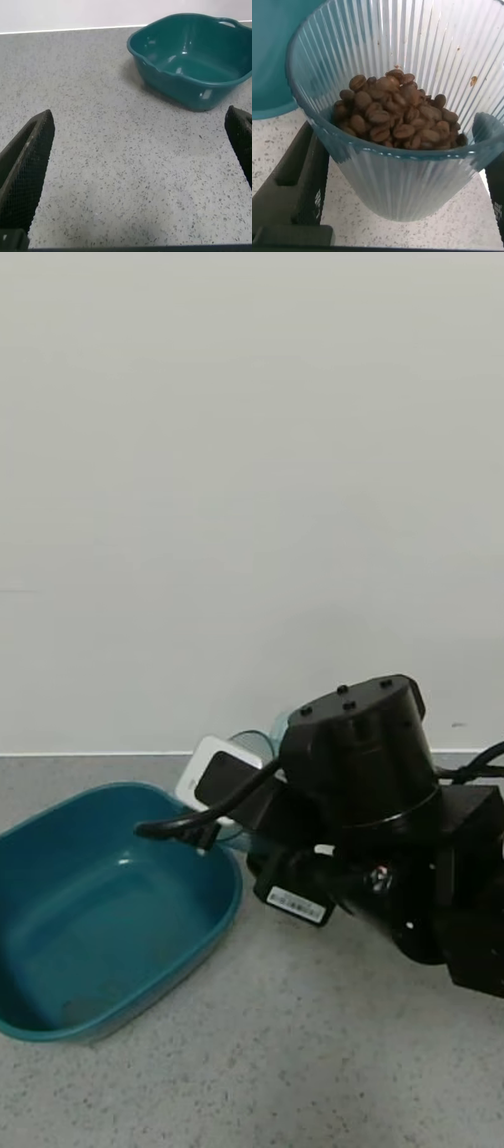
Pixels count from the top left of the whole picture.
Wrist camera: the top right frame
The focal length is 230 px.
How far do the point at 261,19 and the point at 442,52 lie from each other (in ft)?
0.624

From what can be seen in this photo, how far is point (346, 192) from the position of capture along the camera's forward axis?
25.8 centimetres

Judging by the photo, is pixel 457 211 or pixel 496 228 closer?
pixel 457 211

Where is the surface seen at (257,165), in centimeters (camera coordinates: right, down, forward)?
(-11.0, 3.6, 21.0)

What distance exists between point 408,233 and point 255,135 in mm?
225

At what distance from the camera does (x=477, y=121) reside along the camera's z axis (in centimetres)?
12.1

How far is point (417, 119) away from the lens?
0.385ft

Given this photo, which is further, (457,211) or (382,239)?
(457,211)

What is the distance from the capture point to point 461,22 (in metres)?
0.113

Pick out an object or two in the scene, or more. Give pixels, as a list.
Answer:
- ribbed translucent cup (422, 83)

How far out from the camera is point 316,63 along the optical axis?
10.2 centimetres

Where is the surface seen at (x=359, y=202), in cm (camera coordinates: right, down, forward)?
(-2.2, 9.0, 26.6)

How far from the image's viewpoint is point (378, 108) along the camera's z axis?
117 millimetres

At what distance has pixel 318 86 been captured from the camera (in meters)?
0.104

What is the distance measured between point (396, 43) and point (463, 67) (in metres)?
0.040

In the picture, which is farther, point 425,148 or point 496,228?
point 496,228

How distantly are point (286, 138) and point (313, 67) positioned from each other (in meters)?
0.149

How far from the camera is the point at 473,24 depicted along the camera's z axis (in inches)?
4.32
